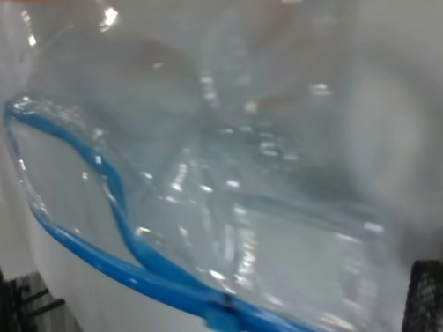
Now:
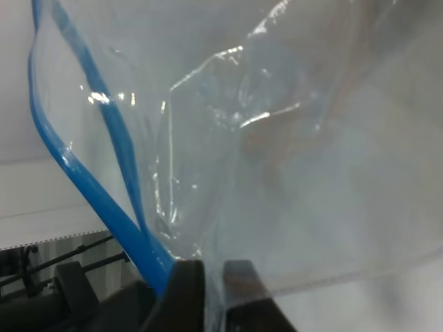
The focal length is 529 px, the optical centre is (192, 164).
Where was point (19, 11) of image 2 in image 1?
out of view
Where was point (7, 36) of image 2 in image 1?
out of view
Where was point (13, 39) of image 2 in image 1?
out of view
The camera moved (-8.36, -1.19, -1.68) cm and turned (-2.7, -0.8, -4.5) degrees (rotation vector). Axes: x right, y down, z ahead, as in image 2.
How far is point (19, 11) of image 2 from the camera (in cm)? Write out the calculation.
Match in image 1: out of view, so can't triangulate
Depth by eye ~ 79.3 cm
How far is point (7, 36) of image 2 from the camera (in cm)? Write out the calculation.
Match in image 1: out of view, so can't triangulate
Depth by eye ~ 80.8 cm
